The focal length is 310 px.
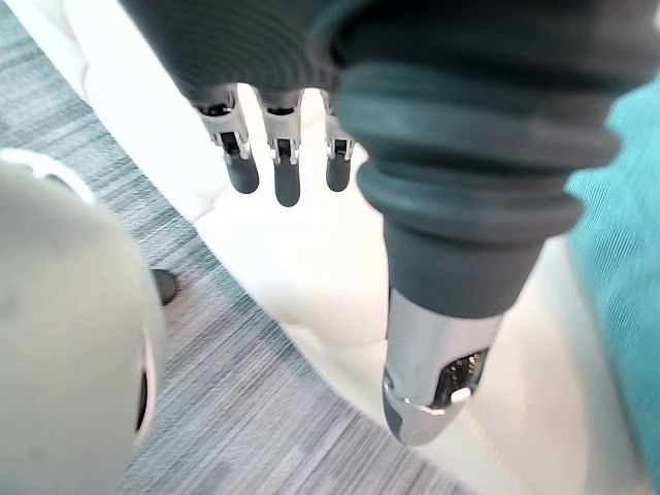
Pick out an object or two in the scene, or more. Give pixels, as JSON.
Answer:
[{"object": "blue cushion", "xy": [624, 258]}]

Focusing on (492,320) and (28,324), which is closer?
(492,320)

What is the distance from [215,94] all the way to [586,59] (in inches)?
3.60

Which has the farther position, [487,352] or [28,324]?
[28,324]

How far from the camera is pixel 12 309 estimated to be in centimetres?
14.4

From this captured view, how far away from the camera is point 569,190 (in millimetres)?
294

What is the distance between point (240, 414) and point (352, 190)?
0.490 meters

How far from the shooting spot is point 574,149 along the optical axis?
50mm

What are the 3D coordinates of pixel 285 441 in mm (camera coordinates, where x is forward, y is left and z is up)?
(580, 98, -345)

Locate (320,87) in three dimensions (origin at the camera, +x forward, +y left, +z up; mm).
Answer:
(69, 4, 38)

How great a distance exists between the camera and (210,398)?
532mm

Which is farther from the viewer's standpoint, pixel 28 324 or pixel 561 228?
pixel 28 324

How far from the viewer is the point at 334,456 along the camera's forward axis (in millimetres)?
622

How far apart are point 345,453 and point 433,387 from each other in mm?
671

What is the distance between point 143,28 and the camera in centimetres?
6.4

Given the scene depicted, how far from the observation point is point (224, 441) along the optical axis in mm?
535

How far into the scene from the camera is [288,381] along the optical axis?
59.2 cm

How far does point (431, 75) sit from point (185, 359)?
1.906ft
